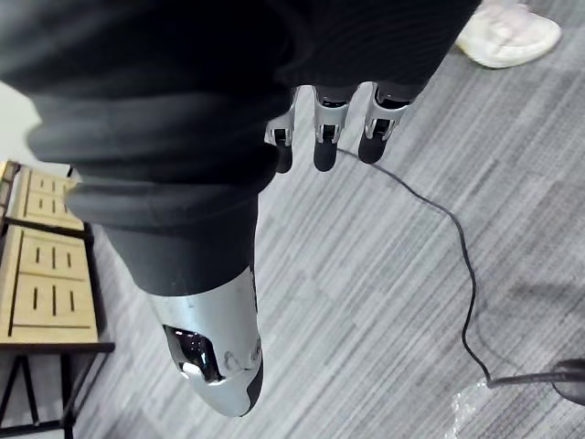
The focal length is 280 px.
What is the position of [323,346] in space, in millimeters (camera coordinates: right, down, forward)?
(100, 303, 722)

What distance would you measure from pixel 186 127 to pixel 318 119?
113 millimetres

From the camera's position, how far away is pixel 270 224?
97.6 centimetres

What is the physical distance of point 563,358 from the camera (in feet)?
1.498

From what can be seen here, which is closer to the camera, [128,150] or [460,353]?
[128,150]

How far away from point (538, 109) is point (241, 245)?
797 millimetres

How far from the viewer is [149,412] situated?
1.052 metres

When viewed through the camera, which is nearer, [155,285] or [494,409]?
[155,285]

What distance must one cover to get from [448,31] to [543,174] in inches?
26.94

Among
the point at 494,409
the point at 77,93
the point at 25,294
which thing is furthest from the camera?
the point at 25,294

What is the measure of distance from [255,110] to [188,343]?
0.208 feet

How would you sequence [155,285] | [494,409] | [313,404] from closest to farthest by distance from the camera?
1. [155,285]
2. [494,409]
3. [313,404]

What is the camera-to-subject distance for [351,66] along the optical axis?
0.063 meters

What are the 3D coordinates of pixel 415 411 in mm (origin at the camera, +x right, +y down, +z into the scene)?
(266, 368, 560)

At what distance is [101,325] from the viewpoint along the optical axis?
1546mm

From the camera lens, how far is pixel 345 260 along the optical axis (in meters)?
0.755

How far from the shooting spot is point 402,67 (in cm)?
6.7

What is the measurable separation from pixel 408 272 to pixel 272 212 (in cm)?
49.9

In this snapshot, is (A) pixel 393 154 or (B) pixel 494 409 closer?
(B) pixel 494 409

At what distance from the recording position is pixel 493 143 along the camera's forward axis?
2.023 feet

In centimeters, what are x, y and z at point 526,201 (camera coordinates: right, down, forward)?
(48.4, -5.7, 55.1)

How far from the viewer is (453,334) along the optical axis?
0.562m

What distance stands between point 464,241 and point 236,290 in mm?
662
